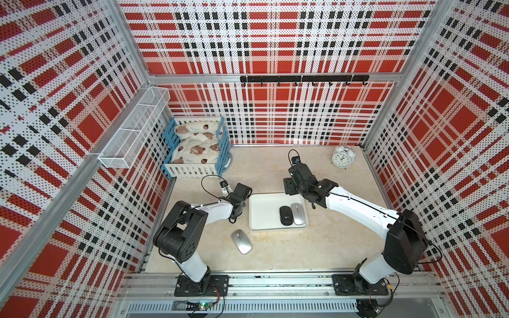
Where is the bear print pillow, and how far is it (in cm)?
(208, 130), 109.4 cm
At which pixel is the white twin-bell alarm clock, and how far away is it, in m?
(343, 157), 1.065 m
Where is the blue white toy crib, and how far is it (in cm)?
(193, 146), 110.4 cm
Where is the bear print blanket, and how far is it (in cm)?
(186, 150), 108.8 cm
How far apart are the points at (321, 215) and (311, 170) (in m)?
0.277
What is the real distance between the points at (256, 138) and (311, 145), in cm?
36.4
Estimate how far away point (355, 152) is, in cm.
102.6
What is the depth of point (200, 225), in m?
0.482
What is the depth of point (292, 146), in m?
1.305
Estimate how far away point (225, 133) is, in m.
1.149
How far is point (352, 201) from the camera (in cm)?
53.0
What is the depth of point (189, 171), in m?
1.049
